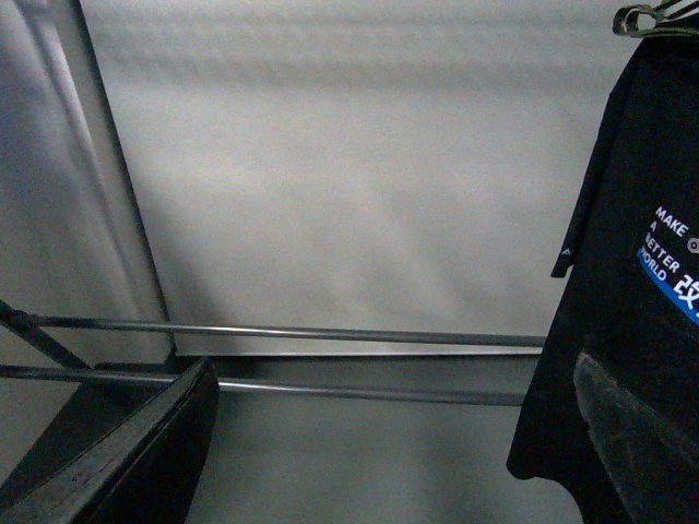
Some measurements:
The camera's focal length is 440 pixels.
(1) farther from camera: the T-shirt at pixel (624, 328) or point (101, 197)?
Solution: point (101, 197)
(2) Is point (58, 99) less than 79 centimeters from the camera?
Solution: no
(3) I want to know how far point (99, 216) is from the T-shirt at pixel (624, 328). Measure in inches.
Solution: 49.3 inches
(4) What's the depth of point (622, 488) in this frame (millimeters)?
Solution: 85 millimeters
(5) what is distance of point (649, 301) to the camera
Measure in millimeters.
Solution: 534 millimeters
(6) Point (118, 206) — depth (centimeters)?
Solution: 121.1 centimeters
